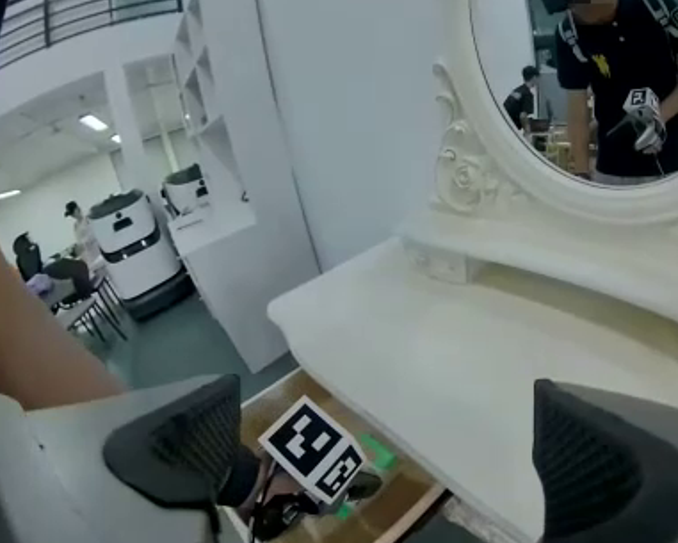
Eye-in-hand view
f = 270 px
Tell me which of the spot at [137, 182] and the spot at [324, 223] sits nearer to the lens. It looks like the spot at [324, 223] is nearer.
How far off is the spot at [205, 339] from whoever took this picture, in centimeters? Estimated at 192.8 centimetres.
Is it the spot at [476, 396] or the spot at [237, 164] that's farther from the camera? the spot at [237, 164]
